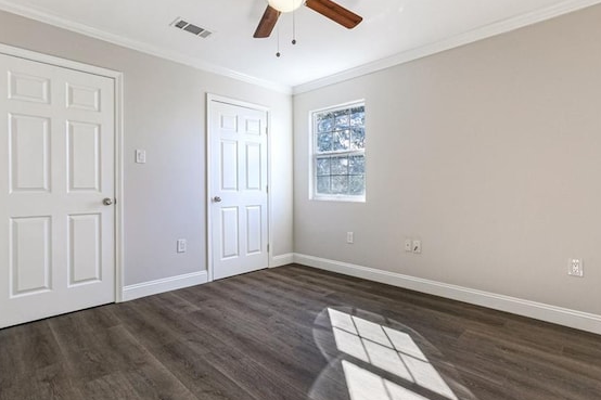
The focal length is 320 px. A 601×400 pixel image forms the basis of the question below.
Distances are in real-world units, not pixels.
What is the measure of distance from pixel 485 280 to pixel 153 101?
3.57 metres

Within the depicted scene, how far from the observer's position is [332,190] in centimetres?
417

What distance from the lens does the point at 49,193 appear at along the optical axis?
262cm

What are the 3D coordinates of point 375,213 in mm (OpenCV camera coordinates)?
(851, 146, 3626)

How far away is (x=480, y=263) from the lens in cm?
289

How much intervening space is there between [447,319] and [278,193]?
8.39 ft

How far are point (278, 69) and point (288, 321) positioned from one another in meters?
2.78

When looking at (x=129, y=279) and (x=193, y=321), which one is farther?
(x=129, y=279)

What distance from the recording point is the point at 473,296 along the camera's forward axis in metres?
2.91

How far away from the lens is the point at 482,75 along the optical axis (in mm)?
2822

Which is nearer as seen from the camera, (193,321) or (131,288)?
(193,321)

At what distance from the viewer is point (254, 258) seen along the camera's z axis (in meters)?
4.11

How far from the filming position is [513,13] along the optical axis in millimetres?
2531

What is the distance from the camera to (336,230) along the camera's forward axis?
4026 mm

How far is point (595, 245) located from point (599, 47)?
1434 millimetres

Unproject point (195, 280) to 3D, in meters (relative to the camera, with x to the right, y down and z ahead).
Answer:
(-1.15, 0.88, 3.53)

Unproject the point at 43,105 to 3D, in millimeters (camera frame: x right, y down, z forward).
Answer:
(-2061, -759, 2569)

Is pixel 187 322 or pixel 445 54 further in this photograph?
pixel 445 54

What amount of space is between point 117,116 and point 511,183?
3532 mm

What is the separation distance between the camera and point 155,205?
3233 mm

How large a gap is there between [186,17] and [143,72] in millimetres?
819
